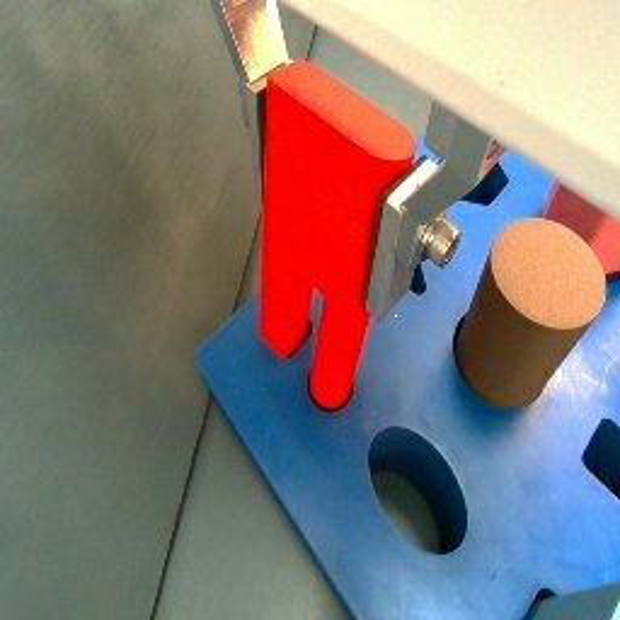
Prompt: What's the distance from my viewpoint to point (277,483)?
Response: Maybe 15.8 centimeters.

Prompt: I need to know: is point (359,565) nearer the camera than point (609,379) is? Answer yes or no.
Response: yes

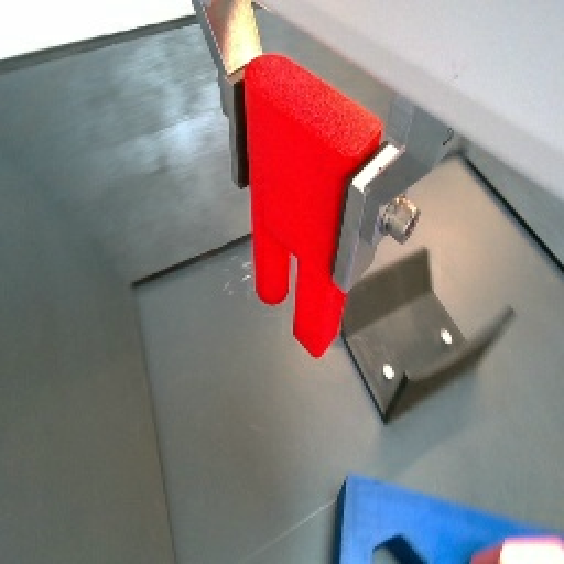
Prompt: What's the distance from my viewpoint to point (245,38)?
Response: Maybe 12.7 centimeters.

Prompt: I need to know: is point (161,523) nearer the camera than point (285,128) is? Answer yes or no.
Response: no

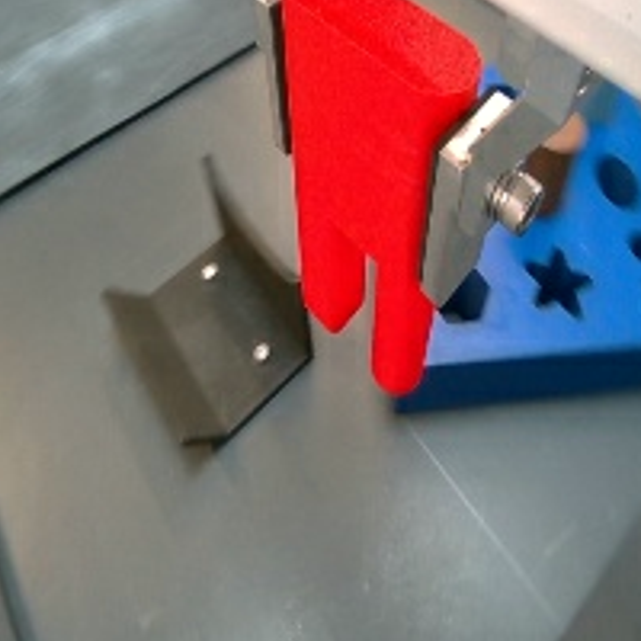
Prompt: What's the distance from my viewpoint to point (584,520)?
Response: Maybe 31.6 centimeters.

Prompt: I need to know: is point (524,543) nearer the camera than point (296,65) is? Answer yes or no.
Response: no

